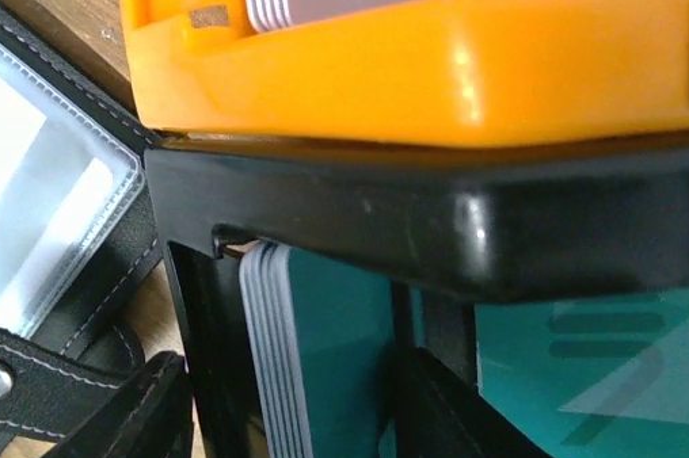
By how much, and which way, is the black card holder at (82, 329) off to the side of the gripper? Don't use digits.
Five centimetres to the left
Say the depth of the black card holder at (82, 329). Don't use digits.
Twelve centimetres
